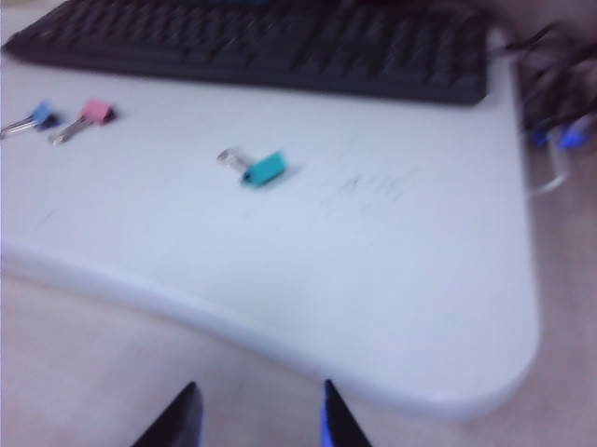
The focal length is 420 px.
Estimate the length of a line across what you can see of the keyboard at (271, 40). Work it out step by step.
Real span ≈ 43.2 cm
Edge pixels: (37, 20), (486, 60)
Span in pixels = sqrt((486 - 37)^2 + (60 - 20)^2) = 451 px
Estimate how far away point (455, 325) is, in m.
0.182
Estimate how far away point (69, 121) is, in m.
0.321
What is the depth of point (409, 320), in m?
0.184
